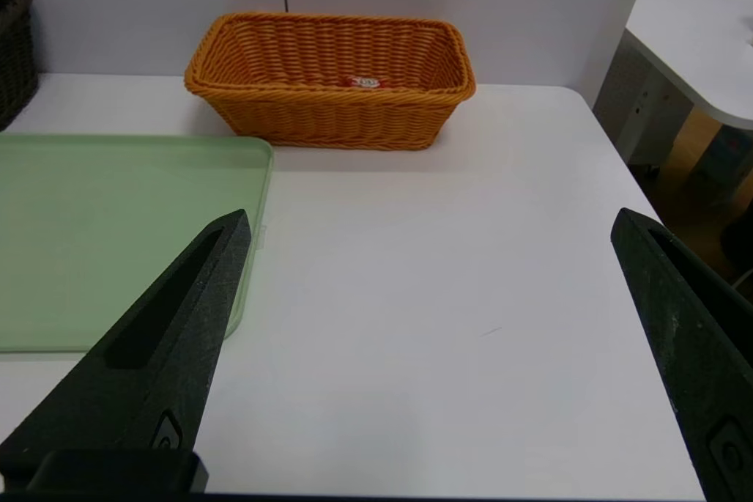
Operator: The orange basket length?
A. 592 mm
B. 287 mm
C. 139 mm
Robot: B.
Operator: Looking at this photo, is the green tray or the orange basket farther from where the picture was taken?
A. the green tray
B. the orange basket
Robot: B.
